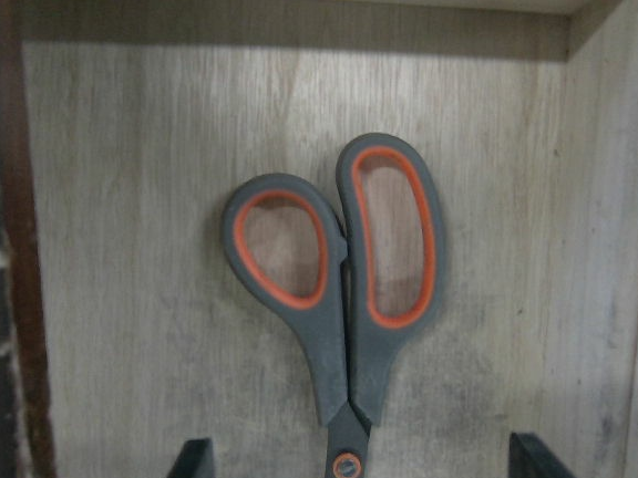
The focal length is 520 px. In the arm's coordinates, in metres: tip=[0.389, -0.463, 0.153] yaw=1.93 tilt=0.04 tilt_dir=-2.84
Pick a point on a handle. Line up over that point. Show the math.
Handle: pixel (378, 333)
Where the gripper would land: (353, 420)
Gap right in the image ≈ 0.010 m
Gap up in the image ≈ 0.032 m
Image right, in the arm's axes = (cos(yaw), sin(yaw)) = (cos(1.93), sin(1.93)) = (-0.352, 0.936)
Image up, in the arm's axes = (-sin(yaw), cos(yaw)) = (-0.936, -0.352)
Move = gap right × image right + gap up × image up = 0.010 × (-0.352, 0.936) + 0.032 × (-0.936, -0.352) = (-0.033, -0.002) m
Goal = tip + move = (0.389, -0.463) + (-0.033, -0.002) = (0.356, -0.465) m
Length of the move = √((-0.033)² + (-0.002)²) = 0.033 m
Lined up before the move (within 0.02 m)? 0.033 ≥ 0.02, so no
